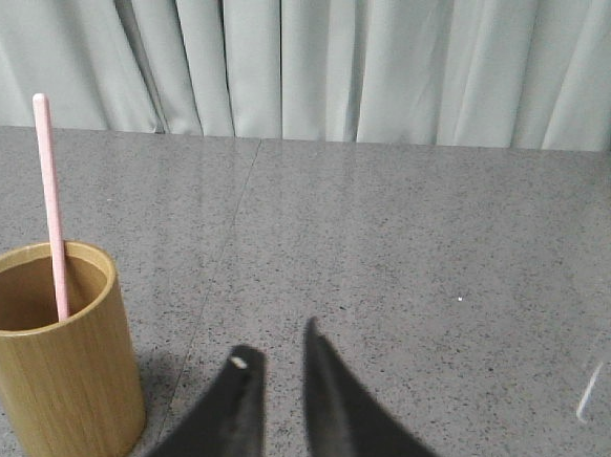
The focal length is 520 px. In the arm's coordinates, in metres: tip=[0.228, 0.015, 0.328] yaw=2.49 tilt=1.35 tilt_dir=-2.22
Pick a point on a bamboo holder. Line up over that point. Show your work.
Bamboo holder: pixel (66, 376)
Where the gripper would land: below the picture
Offset right in the picture ≈ -0.119 m
Offset up in the picture ≈ 0.114 m
Picture right, in the arm's axes = (cos(yaw), sin(yaw)) = (cos(2.49), sin(2.49)) = (-0.795, 0.606)
Picture up, in the arm's axes = (-sin(yaw), cos(yaw)) = (-0.606, -0.795)
Move = offset right · picture right + offset up · picture up = -0.119 · (-0.795, 0.606) + 0.114 · (-0.606, -0.795) = (0.026, -0.163) m
Target = tip + move = (0.228, 0.015) + (0.026, -0.163) = (0.254, -0.148) m
Length of the move = √(0.026² + (-0.163)²) = 0.165 m
Lined up before the move (within 0.02 m)? 0.165 ≥ 0.02, so no
